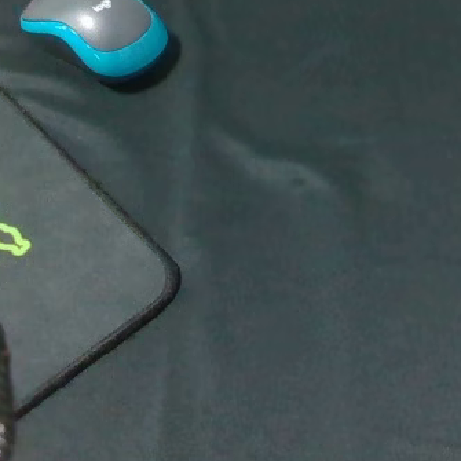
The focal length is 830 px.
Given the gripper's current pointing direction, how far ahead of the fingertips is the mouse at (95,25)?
Still 36.0 centimeters.
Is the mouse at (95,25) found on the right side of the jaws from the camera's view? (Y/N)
N
